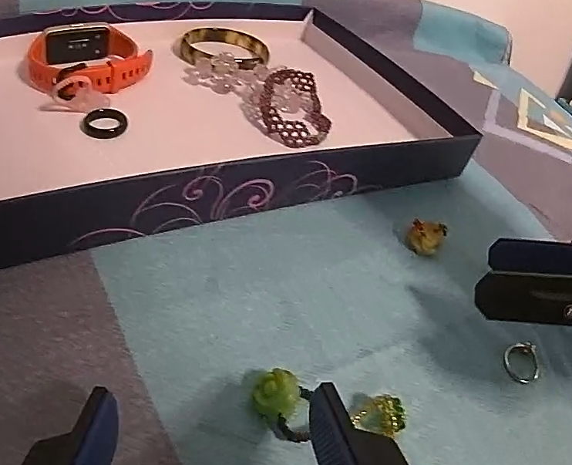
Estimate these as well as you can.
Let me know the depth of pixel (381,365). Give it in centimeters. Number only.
16.4
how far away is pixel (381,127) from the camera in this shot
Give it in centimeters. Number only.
29.7
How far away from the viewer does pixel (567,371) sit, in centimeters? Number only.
18.8
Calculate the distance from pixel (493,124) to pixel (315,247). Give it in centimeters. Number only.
25.4
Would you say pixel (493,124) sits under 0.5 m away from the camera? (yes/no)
Yes.
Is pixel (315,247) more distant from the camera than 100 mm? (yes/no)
Yes.
